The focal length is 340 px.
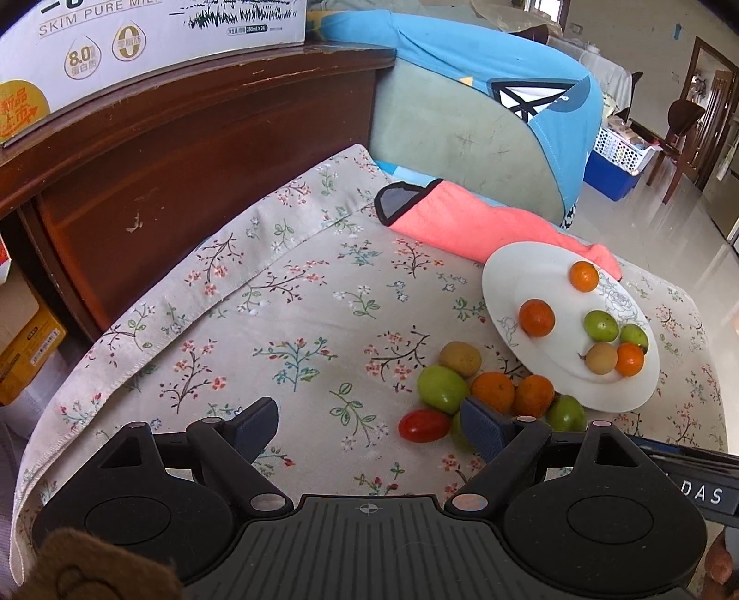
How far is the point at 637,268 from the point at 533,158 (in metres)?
0.22

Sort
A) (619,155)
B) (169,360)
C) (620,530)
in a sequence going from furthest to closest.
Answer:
1. (619,155)
2. (169,360)
3. (620,530)

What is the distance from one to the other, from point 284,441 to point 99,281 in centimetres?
18.0

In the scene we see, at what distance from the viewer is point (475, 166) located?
1.452ft

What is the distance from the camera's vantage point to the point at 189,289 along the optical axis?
24.1cm

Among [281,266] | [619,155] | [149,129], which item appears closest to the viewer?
[149,129]

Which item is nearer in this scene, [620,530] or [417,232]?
[620,530]

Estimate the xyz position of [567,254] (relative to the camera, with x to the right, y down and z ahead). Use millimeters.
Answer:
(222, -73, 339)

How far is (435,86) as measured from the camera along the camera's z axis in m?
0.39

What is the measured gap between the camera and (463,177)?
46.2 centimetres

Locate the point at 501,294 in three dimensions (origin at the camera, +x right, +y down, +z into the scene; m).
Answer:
(0.114, -0.022, 0.284)

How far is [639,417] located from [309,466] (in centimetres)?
26.8

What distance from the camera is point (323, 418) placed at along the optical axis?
0.687 feet

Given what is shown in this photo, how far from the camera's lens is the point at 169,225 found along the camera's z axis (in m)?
0.24

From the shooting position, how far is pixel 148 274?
0.783ft

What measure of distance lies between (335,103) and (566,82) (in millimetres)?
290

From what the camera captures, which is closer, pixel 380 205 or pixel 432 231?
pixel 432 231

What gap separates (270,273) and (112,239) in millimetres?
143

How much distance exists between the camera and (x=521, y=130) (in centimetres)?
37.3

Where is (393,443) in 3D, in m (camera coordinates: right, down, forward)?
(0.014, 0.077, 0.203)

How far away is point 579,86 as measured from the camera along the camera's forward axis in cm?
29.4

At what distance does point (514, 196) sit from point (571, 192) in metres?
0.09

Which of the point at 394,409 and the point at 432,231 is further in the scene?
the point at 432,231
